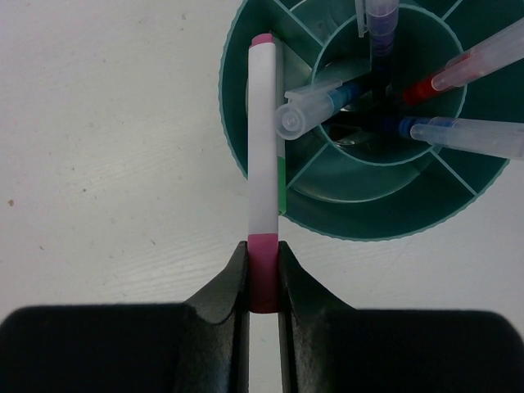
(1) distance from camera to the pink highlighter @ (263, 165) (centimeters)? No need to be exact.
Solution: 13 centimeters
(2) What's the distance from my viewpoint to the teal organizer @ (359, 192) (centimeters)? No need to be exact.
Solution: 23 centimeters
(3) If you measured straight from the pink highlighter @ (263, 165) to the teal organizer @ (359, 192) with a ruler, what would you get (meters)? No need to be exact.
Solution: 0.12 meters
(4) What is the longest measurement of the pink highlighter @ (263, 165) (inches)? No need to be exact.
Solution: 5 inches
